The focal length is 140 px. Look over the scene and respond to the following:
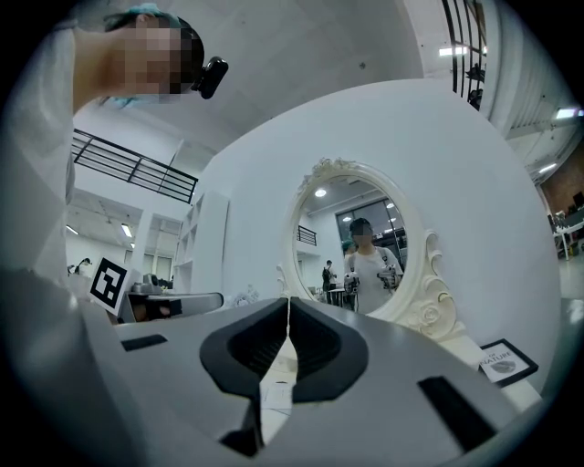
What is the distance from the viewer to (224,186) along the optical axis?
1456 mm

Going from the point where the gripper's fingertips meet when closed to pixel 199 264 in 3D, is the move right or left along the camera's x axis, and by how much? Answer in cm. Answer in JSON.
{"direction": "left", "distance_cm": 71.4}

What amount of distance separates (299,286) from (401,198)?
50.1 centimetres

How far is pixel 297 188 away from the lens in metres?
0.699

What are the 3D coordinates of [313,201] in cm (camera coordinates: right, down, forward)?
(9.7, -14.3, 63.0)

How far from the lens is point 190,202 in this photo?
282.6 centimetres

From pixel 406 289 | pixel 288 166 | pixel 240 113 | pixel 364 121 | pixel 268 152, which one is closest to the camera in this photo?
pixel 406 289

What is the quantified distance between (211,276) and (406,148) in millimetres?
1408

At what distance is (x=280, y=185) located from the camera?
78.9 cm

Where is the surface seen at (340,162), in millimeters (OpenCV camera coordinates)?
(203, -290, 529)

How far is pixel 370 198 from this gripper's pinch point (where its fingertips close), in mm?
511

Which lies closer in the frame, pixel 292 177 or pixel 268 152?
pixel 292 177

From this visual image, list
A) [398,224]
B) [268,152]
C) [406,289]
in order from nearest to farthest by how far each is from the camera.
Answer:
[406,289] < [398,224] < [268,152]

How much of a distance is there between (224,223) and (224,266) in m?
0.392

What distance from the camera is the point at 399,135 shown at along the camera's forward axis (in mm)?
423

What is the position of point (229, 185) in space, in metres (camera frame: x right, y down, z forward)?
(-0.678, -0.496, 1.370)

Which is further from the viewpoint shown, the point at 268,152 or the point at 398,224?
the point at 268,152

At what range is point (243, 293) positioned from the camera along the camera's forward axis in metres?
0.543

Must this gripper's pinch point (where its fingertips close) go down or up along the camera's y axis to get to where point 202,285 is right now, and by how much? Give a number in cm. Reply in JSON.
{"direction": "down", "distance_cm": 36.0}

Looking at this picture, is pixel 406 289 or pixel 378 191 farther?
pixel 378 191

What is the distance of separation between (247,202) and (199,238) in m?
0.499

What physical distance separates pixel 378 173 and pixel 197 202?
149.6 centimetres

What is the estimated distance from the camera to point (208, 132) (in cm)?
325.8

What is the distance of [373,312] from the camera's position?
36.2 centimetres

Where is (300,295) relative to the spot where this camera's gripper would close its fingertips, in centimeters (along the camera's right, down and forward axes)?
(3.9, 19.9, 41.1)

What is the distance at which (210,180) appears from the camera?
6.792 feet

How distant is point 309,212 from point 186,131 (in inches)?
187.58
